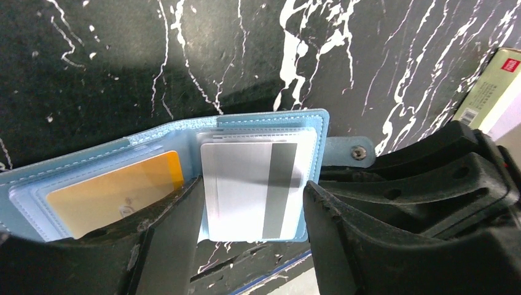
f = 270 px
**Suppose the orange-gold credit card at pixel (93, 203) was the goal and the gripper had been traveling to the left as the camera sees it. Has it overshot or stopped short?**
stopped short

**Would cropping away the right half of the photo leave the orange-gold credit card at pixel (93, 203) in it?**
yes

